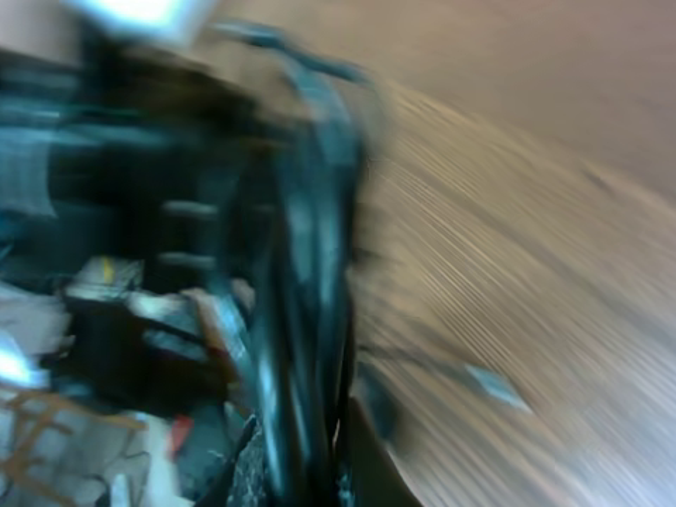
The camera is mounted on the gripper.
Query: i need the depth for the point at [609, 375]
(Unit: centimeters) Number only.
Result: 27
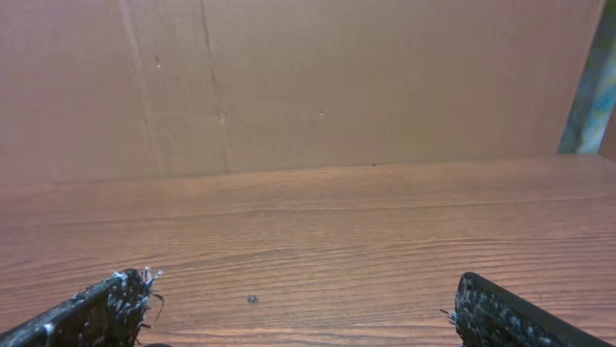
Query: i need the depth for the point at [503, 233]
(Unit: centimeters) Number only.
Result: 40
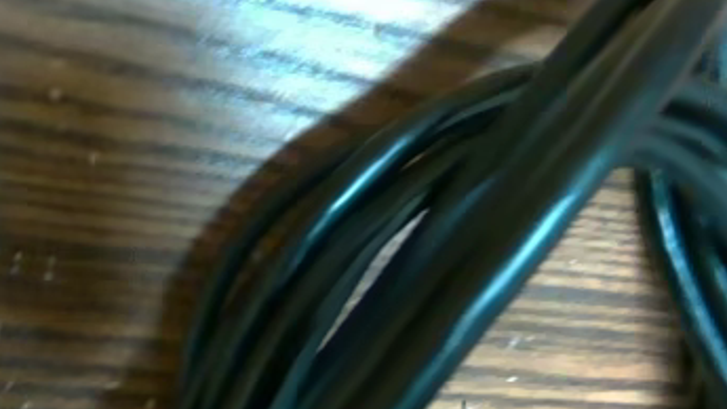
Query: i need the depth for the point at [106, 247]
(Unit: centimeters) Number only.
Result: 9
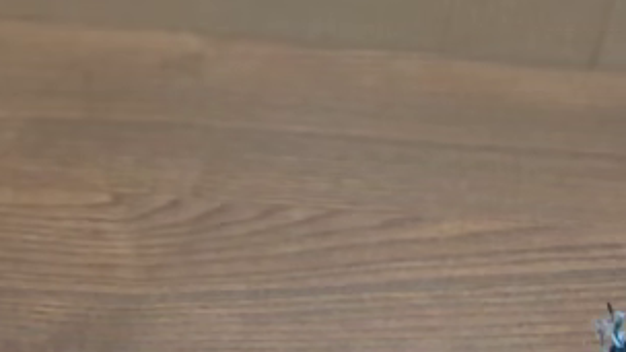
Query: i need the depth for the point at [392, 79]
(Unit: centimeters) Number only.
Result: 57
